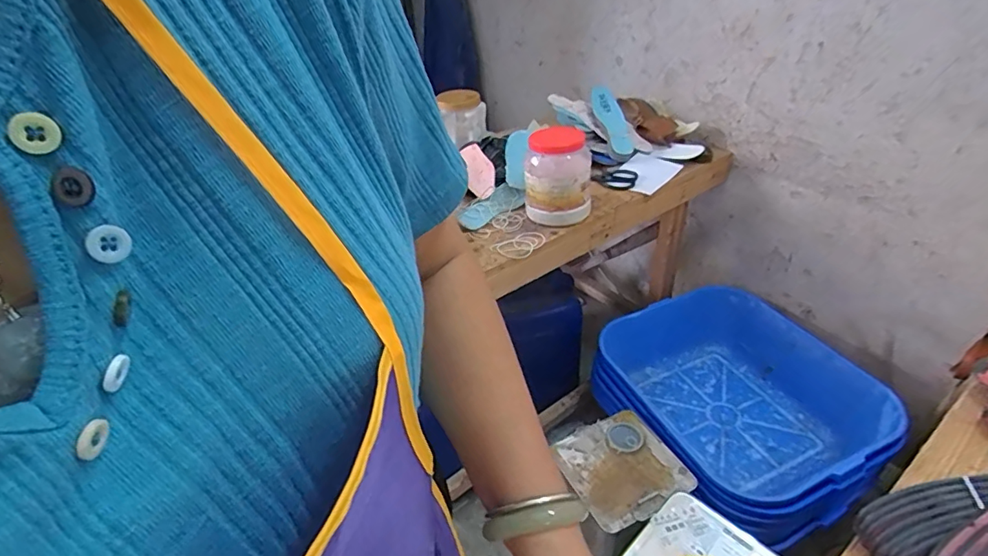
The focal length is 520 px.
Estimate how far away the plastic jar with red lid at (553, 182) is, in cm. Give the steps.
Opposite edges: (558, 125), (557, 227)
Real size ≈ 22.4 cm
Size in pixels = √((558 - 557)² + (227 - 125)²) = 102 px
Distance from the camera = focal length · real size / size in pixels = 520 · 22.4 / 102 = 114.2 cm
